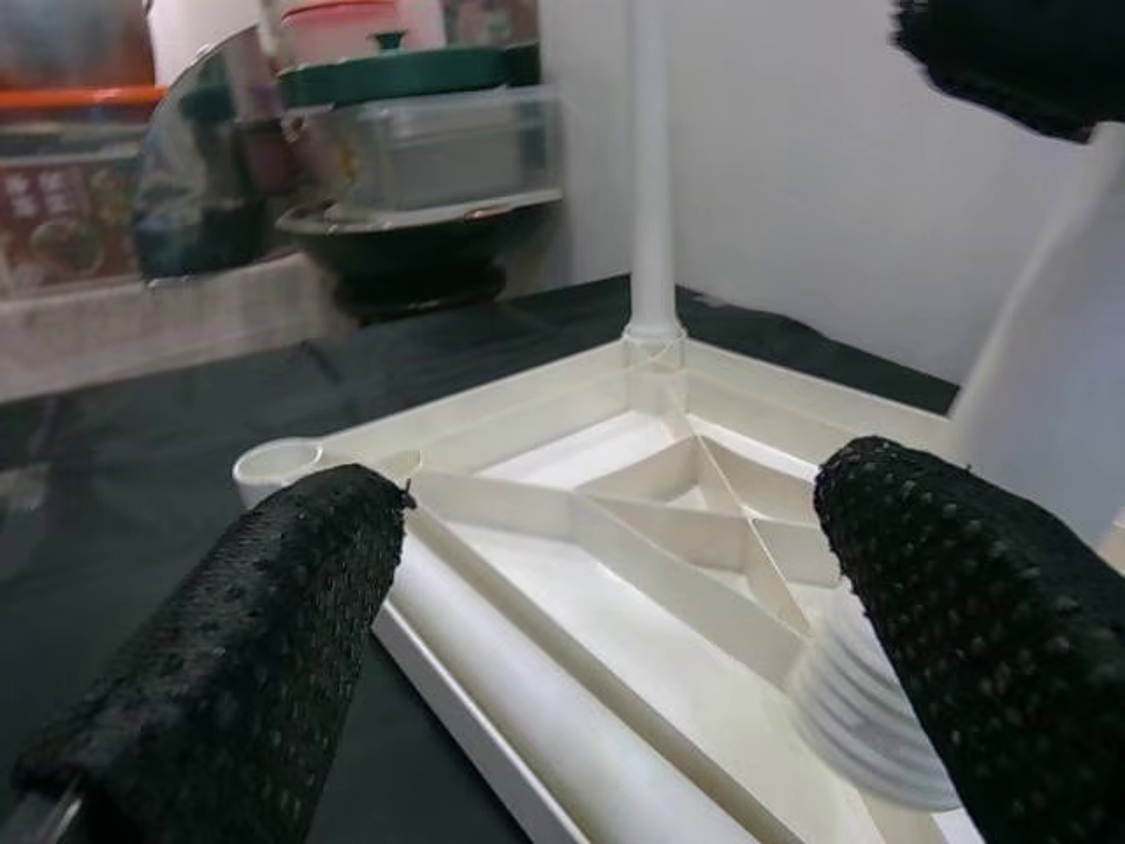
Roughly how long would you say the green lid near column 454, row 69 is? 11.1 inches.
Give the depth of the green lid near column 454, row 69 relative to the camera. 34.9 inches.
